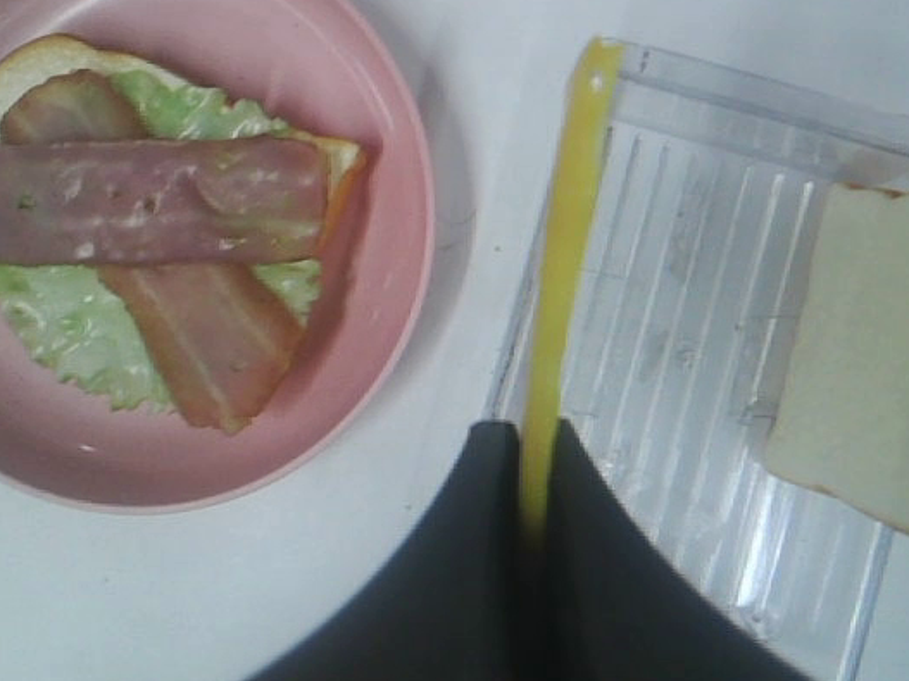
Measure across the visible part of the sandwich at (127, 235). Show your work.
True span: about 11.0 cm
Endpoints: (71, 384), (187, 81)
Span in pixels = sqrt((187 - 71)^2 + (384 - 81)^2) = 324 px
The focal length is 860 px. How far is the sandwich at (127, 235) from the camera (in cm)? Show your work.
Depth = focal length * true span / span in pixels = 860 * 11.0 / 324 = 29.2 cm
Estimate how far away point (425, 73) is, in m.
0.322
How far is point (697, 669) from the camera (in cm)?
6.4
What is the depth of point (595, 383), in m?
0.319
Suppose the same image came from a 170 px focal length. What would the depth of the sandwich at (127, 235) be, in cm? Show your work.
Depth = focal length * true span / span in pixels = 170 * 11.0 / 324 = 5.8 cm
